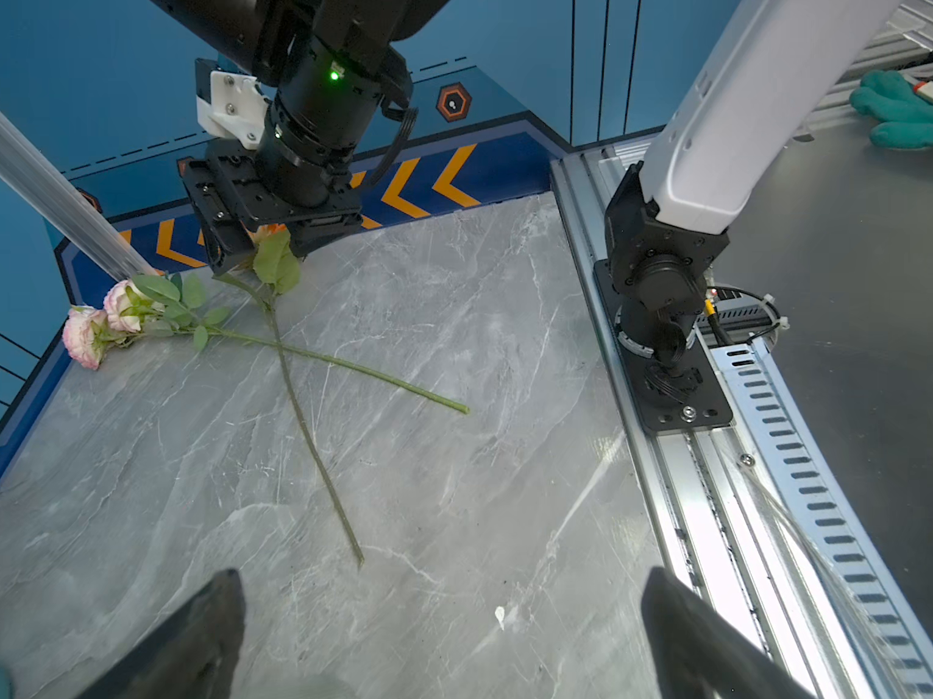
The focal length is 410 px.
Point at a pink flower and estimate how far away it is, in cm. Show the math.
Pixel: (87, 321)
Endpoints: (82, 364), (86, 307)
Size in pixels = sqrt((86 - 82)^2 + (364 - 307)^2) = 57 px
Actual size: about 7.3 cm
Depth = focal length * actual size / size in pixels = 410 * 7.3 / 57 = 52.5 cm
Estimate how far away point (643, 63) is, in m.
0.508
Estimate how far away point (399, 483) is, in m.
0.378
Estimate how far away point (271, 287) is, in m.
0.557
